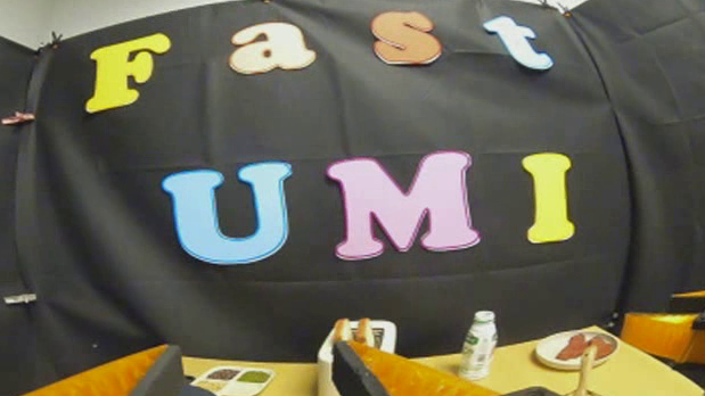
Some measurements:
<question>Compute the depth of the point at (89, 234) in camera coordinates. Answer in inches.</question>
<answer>It's 30.7 inches away.</answer>
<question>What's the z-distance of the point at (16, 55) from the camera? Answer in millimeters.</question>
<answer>It's 720 millimeters away.</answer>
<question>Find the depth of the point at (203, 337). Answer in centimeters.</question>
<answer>Roughly 83.8 centimeters.</answer>
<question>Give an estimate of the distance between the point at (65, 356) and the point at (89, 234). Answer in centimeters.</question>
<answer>Looks like 49.5 centimeters.</answer>
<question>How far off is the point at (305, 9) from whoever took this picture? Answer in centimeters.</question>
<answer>Close to 86.6 centimeters.</answer>
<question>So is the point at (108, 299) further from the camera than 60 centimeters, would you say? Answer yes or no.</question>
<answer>yes</answer>
